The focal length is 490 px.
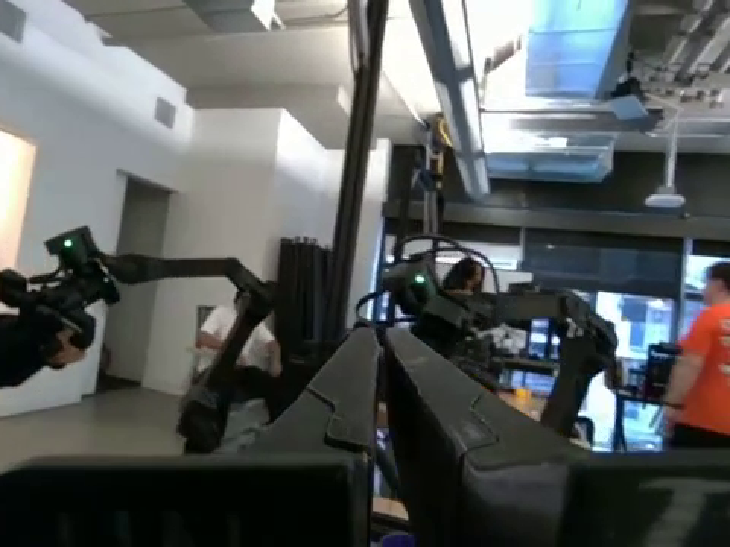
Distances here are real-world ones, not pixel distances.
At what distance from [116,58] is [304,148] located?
71.31 inches

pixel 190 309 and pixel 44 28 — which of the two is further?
pixel 190 309

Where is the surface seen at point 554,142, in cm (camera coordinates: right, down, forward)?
(159.4, -111.2, 423.6)

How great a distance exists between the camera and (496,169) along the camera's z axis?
475.6 cm

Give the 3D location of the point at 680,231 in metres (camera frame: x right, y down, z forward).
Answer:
(2.773, -0.369, 4.449)

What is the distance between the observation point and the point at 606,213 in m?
4.61

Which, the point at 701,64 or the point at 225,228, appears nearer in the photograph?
the point at 701,64

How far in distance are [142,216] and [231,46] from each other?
183.0cm

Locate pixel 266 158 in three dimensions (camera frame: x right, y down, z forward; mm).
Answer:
(-909, -1061, 4539)

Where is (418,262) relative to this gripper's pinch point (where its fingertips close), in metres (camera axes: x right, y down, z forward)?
(0.065, -0.033, 0.555)

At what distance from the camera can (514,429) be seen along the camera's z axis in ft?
0.21

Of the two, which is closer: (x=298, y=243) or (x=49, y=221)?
(x=49, y=221)

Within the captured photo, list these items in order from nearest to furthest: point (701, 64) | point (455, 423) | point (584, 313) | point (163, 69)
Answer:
point (455, 423)
point (584, 313)
point (701, 64)
point (163, 69)

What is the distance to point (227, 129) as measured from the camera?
4680 millimetres

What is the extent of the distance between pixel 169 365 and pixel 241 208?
1.62 m

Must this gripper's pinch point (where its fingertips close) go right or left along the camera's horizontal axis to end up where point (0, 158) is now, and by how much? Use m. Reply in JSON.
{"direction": "left", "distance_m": 2.591}

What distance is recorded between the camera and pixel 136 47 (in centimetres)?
402.9

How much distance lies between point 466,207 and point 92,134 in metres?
3.38

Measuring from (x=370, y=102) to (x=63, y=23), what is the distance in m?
3.86

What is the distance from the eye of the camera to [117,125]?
405.4 centimetres

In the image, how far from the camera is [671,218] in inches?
176.08

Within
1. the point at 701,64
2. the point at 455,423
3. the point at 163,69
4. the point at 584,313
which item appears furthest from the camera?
the point at 163,69

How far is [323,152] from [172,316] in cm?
225.4

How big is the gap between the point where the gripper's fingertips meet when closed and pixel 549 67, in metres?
3.51

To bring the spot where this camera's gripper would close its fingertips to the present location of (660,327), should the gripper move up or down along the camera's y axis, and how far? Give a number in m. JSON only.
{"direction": "down", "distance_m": 0.454}

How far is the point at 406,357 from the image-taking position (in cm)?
9.0

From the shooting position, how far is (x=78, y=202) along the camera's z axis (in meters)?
3.81
